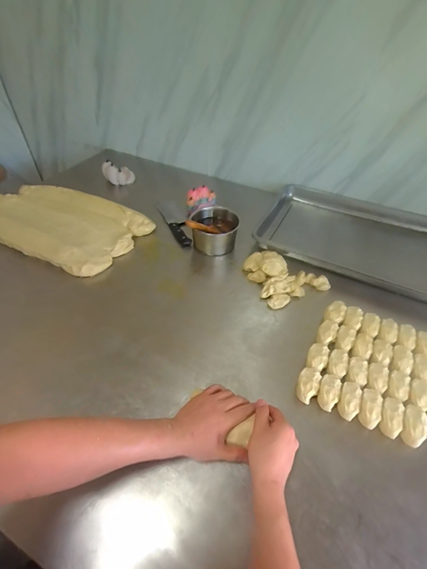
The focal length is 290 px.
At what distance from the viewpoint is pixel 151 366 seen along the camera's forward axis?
665 mm

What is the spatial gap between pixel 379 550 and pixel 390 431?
18.3 centimetres

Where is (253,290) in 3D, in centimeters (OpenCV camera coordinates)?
(12.0, 1.7, 86.6)

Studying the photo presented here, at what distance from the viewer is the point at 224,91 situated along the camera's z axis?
1192mm

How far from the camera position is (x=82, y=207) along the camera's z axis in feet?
3.741

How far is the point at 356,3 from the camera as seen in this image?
756 mm

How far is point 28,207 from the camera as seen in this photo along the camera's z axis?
101.6 centimetres

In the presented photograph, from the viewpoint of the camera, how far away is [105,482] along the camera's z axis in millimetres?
495

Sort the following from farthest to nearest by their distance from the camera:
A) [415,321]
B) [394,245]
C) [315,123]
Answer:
[394,245], [315,123], [415,321]

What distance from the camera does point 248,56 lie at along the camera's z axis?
1032 millimetres

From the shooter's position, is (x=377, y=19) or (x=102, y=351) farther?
(x=377, y=19)

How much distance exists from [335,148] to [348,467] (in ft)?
3.305

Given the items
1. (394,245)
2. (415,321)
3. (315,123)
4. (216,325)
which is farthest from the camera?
(394,245)

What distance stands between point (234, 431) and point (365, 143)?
1022 millimetres

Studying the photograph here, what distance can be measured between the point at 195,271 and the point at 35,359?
49.8 centimetres

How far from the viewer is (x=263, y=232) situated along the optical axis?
3.402ft

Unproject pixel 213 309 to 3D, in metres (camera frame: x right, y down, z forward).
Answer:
(-0.001, 0.069, 0.812)

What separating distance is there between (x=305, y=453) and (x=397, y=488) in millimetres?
157

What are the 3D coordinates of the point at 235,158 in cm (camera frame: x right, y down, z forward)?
(9.8, -57.1, 131.8)

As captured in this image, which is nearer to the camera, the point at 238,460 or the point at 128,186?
the point at 238,460

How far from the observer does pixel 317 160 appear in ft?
3.688

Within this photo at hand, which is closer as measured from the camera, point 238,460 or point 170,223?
point 238,460

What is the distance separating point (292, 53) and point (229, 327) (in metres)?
0.882
